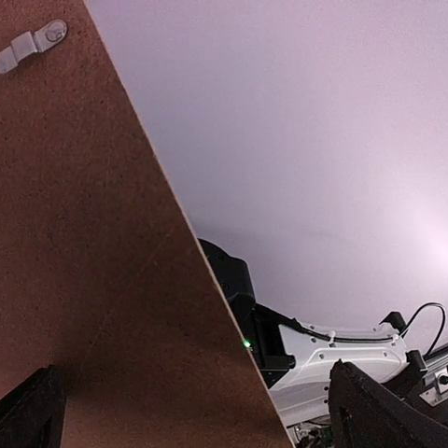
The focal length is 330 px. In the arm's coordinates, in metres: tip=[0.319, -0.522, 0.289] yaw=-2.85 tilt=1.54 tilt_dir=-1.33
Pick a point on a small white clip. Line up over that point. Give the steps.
Small white clip: at (28, 44)
Where the gripper would land: (124, 405)
Gap right in the picture ≈ -0.109 m
Gap up in the picture ≈ 0.035 m
Picture right, in the arm's axes = (cos(yaw), sin(yaw)) = (cos(-2.85), sin(-2.85)) = (-0.958, -0.287)
Picture up, in the arm's axes = (-sin(yaw), cos(yaw)) = (0.287, -0.958)
Move = gap right × picture right + gap up × picture up = -0.109 × (-0.958, -0.287) + 0.035 × (0.287, -0.958) = (0.114, -0.002) m
New position = tip + move = (0.319, -0.522) + (0.114, -0.002) = (0.433, -0.524) m
Distance to move = √(0.114² + (-0.002)²) = 0.114 m
Lined up to begin with (within 0.02 m)? 0.114 ≥ 0.02, so no
